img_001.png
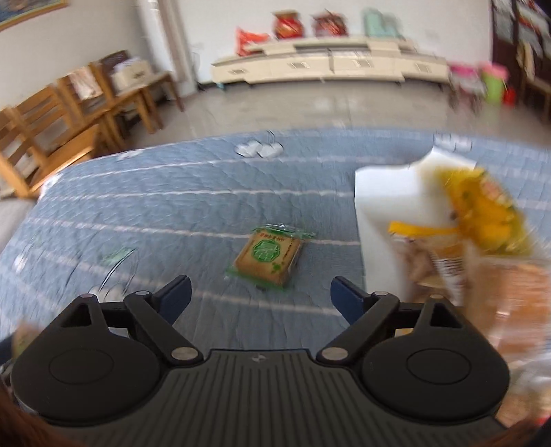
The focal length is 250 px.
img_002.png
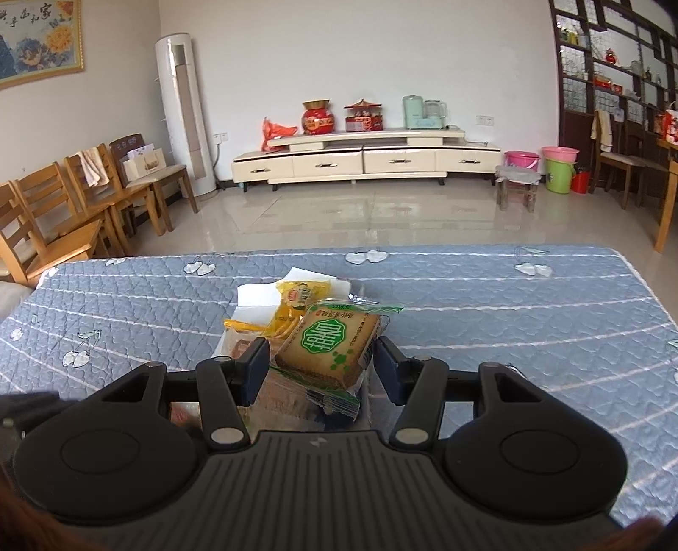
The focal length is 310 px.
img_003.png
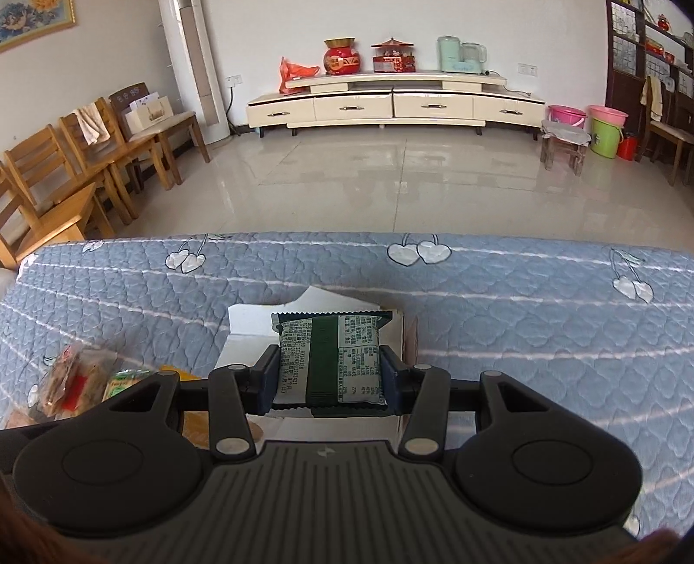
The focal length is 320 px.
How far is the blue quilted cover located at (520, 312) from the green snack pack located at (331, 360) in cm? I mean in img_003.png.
About 19.6 centimetres.

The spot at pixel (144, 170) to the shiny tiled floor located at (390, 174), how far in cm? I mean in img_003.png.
About 183.8 centimetres.

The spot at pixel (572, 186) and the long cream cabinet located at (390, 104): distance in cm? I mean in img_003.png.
About 126.0 centimetres.

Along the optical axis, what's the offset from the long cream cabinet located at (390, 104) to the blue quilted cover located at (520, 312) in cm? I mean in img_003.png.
About -163.8 centimetres.

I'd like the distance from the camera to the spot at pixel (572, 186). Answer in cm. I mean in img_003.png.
About 135.3 centimetres.

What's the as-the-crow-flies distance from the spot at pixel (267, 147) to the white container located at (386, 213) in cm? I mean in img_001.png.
About 18.0 centimetres.

